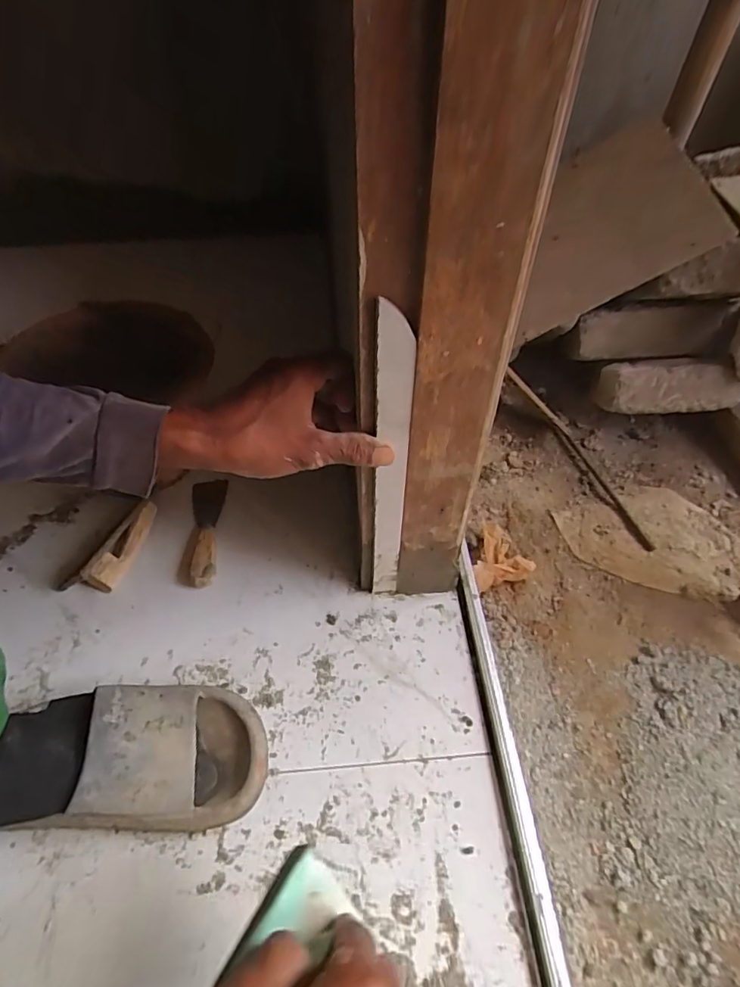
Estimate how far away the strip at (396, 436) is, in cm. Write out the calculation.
Edges: (396, 307), (392, 592)
Physical size ≈ 24.9 cm
Size in pixels = √((396 − 392)² + (592 − 307)²) = 285 px
Focal length ≈ 510 px
Depth = focal length × physical size ÷ size in pixels = 510 × 24.9 ÷ 285 = 44.6 cm
